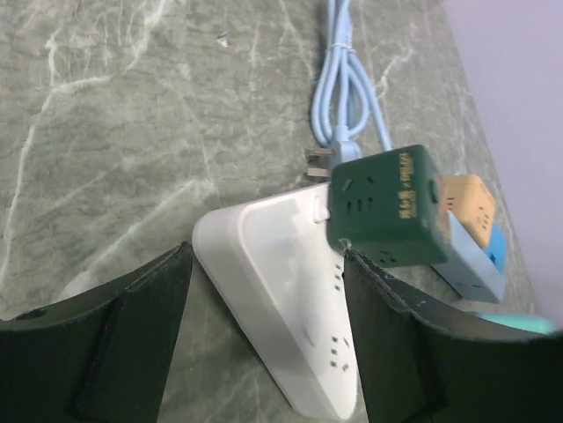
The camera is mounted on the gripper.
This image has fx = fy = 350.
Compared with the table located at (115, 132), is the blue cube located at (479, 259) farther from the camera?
yes
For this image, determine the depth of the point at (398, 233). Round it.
about 18cm
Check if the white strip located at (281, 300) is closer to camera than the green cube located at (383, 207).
yes
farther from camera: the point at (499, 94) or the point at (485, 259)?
the point at (499, 94)
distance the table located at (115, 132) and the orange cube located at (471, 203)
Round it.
about 30cm
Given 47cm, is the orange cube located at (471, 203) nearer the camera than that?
yes
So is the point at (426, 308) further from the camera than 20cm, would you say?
no
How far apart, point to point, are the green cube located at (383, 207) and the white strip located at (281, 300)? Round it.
about 7cm
